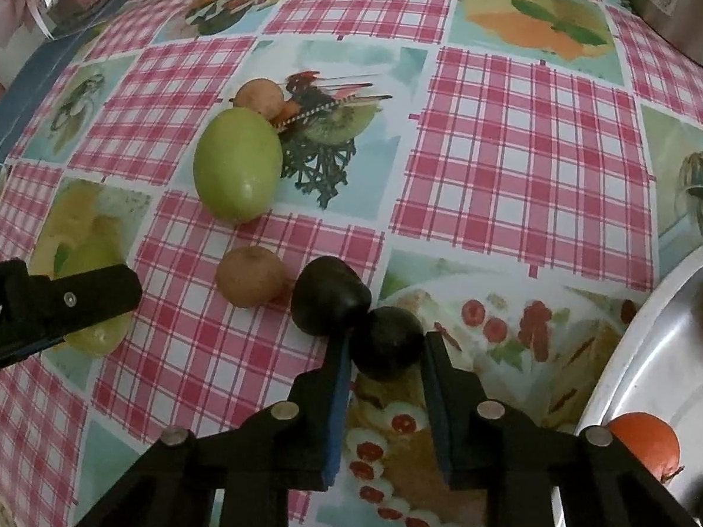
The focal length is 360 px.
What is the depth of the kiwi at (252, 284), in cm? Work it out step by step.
True size ≈ 2.4 cm
Endpoints: (245, 308), (264, 247)
Size in pixels = √((264 - 245)² + (308 - 247)²) = 64 px
Distance = focal length · true size / size in pixels = 360 · 2.4 / 64 = 13.5 cm
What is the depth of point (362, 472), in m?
0.11
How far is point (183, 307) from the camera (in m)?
0.14
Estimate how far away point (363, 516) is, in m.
0.11
